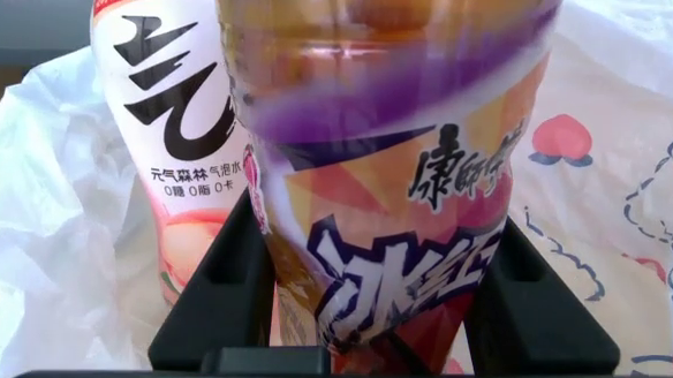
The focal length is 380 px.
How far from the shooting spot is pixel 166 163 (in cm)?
12.9

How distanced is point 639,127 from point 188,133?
0.572 feet

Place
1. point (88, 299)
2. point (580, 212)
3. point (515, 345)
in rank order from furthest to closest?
point (580, 212)
point (88, 299)
point (515, 345)

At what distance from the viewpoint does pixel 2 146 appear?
13.1 cm

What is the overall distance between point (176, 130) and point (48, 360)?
0.08 meters

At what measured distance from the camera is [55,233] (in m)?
0.13

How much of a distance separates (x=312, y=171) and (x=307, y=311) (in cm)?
3.9

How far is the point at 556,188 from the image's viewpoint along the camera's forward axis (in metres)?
0.19

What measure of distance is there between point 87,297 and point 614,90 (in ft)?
0.69

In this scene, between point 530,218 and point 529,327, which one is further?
point 530,218

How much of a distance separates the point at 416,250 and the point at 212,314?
41mm

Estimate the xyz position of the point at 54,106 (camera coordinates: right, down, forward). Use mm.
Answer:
(-115, -34, 151)

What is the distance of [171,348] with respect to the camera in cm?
6.6

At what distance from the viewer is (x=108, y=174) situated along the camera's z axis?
153 millimetres

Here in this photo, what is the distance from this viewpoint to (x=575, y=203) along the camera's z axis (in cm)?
18.2

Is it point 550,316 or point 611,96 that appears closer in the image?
point 550,316

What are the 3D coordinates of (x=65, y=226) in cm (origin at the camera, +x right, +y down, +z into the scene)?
(-9.6, 1.3, 13.2)

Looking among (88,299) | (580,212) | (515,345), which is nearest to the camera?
(515,345)

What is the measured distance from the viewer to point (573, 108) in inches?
6.53

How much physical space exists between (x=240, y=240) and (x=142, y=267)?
91 mm

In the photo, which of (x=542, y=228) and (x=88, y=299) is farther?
(x=542, y=228)

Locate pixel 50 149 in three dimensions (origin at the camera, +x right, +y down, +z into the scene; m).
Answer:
(-0.108, -0.015, 0.140)

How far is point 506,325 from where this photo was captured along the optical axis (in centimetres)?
7.4
